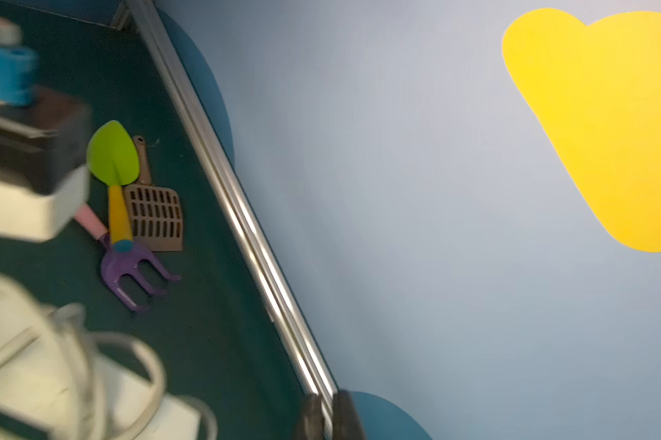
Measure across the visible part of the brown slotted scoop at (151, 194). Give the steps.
Physical span ≈ 20.1 cm
Endpoints: (139, 136), (163, 251)
Apparent span = √((163 - 139)² + (251 - 136)²) = 117 px
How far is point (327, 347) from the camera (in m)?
0.577
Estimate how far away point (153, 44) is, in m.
0.617
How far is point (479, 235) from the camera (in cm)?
42.2
